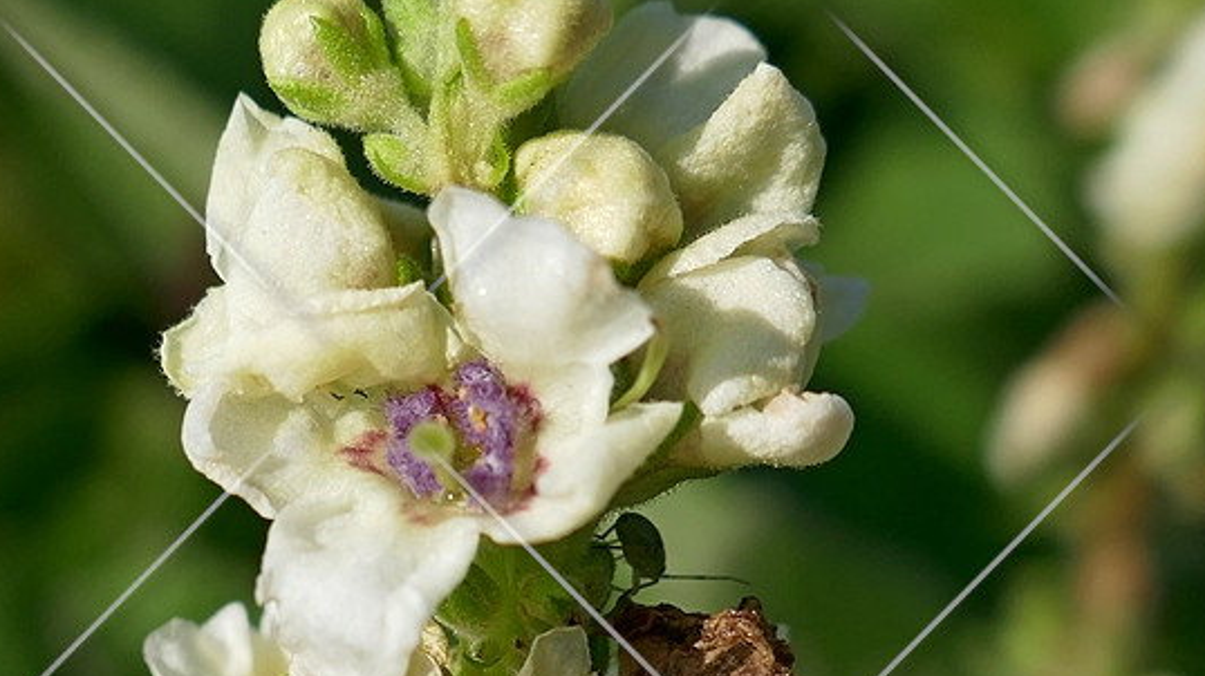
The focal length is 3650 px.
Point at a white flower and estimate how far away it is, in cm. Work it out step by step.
Position in the image: (433, 444)
Opposite edges: (265, 601), (612, 276)
Span in the image = √((612 − 265)² + (601 − 276)²) = 475 px
Physical span ≈ 2.3 cm
Distance = focal length × physical span / span in the image = 3650 × 2.3 / 475 = 17.7 cm
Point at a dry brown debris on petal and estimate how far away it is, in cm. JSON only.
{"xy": [695, 659], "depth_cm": 18.3}
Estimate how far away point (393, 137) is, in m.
0.185
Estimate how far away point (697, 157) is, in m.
0.186
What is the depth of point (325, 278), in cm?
17.8
